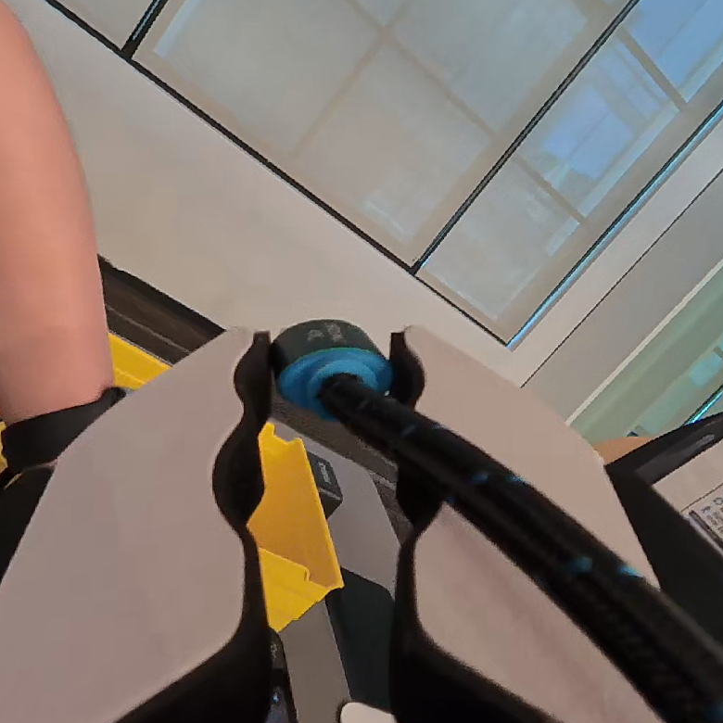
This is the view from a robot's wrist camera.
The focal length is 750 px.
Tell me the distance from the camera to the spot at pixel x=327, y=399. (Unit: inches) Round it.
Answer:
4 in
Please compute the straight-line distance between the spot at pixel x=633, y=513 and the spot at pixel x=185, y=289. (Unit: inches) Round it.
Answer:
129 in
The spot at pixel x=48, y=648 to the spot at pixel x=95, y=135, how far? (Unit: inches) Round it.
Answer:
122 in
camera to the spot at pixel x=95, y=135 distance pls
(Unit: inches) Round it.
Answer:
112 in
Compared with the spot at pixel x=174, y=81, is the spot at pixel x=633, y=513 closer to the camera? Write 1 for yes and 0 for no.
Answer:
1
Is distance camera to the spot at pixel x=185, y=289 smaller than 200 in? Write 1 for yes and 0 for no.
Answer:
1
